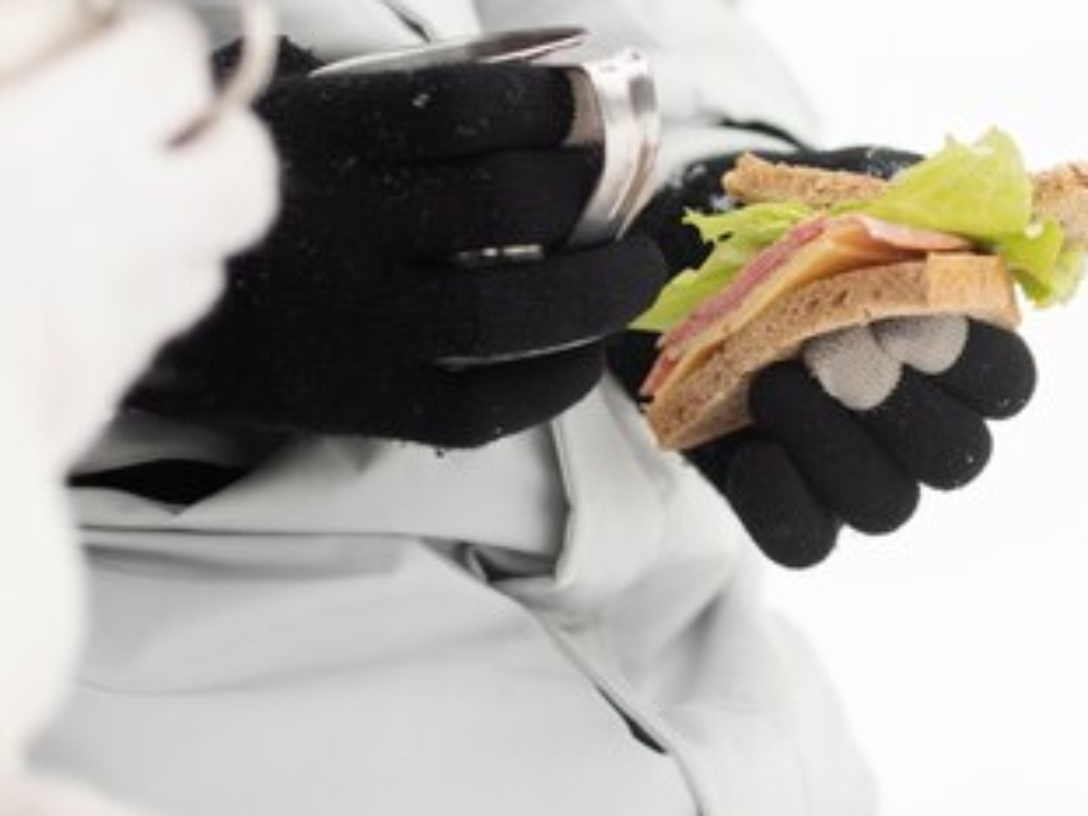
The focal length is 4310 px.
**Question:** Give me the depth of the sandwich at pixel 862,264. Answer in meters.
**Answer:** 1.116 m

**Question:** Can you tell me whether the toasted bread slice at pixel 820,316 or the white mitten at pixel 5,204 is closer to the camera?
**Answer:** the white mitten

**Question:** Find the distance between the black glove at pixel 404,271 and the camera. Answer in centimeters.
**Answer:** 104.9 cm

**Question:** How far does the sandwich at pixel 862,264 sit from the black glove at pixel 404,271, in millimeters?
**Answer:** 133 mm

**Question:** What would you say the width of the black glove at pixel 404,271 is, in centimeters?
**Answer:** 10.9 cm

